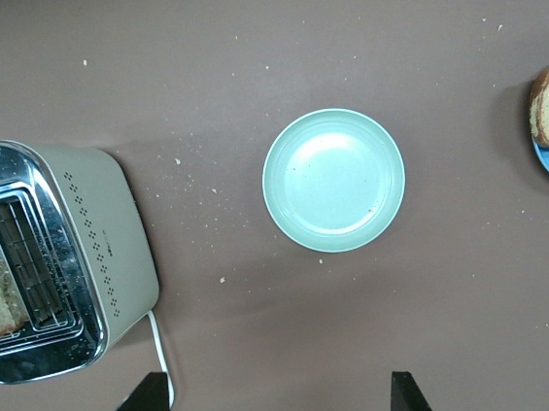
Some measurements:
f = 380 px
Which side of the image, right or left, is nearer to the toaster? Left.
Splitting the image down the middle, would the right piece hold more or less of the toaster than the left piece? Less.
